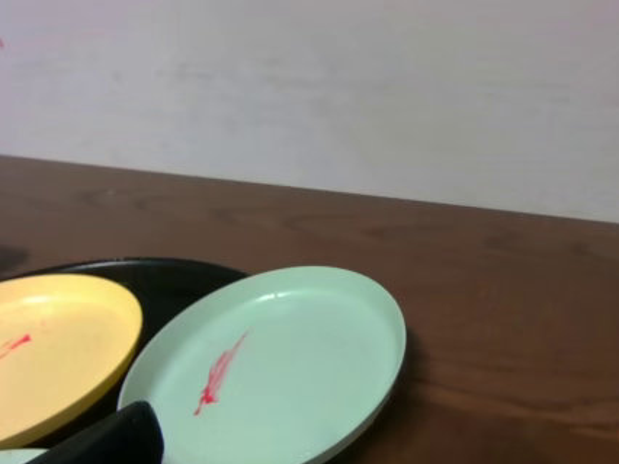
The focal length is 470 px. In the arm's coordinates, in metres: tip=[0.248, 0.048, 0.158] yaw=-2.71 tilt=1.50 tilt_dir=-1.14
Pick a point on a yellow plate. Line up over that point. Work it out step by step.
Yellow plate: pixel (13, 357)
Going straight down, the gripper lands: below the image
Error right in the image ~ -0.267 m
Error up in the image ~ 0.198 m
Image right, in the arm's axes = (cos(yaw), sin(yaw)) = (cos(-2.71), sin(-2.71)) = (-0.908, -0.418)
Image up, in the arm's axes = (-sin(yaw), cos(yaw)) = (0.418, -0.908)
Move = error right * image right + error up * image up = -0.267 * (-0.908, -0.418) + 0.198 * (0.418, -0.908) = (0.325, -0.068) m
Goal = tip + move = (0.248, 0.048) + (0.325, -0.068) = (0.573, -0.020) m
Distance to move = sqrt(0.325**2 + (-0.068)**2) = 0.332 m
Lined up before the move (within 0.02 m)? 0.332 >= 0.02, so no
